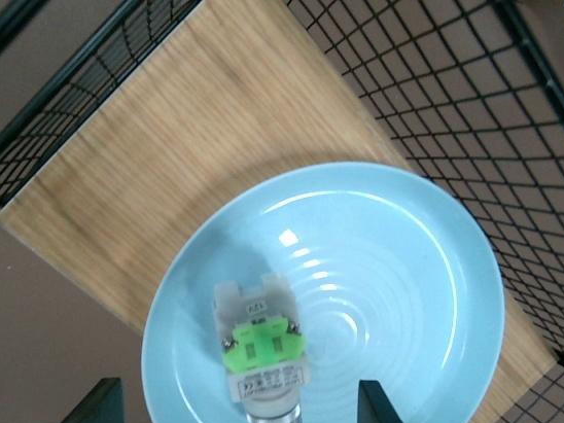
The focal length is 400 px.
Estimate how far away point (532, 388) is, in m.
0.254
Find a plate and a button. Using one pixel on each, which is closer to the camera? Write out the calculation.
Plate: at (396, 267), depth ~ 20.6 cm
Button: at (263, 355), depth ~ 17.4 cm
Depths: 17.4 < 20.6
Answer: button
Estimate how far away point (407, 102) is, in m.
0.164
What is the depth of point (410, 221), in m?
0.198
